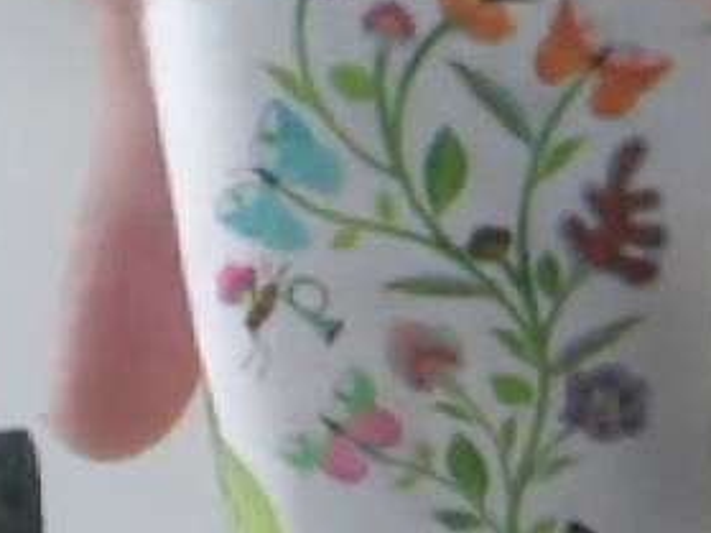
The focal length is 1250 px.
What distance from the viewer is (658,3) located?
8.8cm

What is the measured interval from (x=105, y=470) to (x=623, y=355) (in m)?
0.413

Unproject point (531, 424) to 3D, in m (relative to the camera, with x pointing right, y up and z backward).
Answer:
(0.014, -0.013, -0.102)

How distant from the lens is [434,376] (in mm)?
101

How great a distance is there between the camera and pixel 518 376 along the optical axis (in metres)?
0.100

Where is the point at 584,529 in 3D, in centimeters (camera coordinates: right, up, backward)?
(1.9, -2.2, -10.6)

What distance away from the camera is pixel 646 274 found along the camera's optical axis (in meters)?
0.097

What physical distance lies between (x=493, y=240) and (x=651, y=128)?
0.57 inches

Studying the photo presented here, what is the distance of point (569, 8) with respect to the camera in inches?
3.46

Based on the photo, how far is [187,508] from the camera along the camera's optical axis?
484mm

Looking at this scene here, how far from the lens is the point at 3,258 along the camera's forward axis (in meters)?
0.531

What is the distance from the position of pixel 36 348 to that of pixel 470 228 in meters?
0.439

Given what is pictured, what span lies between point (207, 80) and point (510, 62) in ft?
0.077

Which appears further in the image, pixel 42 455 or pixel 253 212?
pixel 42 455

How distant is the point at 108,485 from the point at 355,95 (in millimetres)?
415

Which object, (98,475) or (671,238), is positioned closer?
(671,238)

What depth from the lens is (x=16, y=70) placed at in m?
0.581

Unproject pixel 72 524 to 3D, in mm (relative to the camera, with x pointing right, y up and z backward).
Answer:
(-104, -95, -477)

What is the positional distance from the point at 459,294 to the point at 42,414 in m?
0.424

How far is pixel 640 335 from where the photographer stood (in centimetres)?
9.9

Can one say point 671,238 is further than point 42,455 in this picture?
No
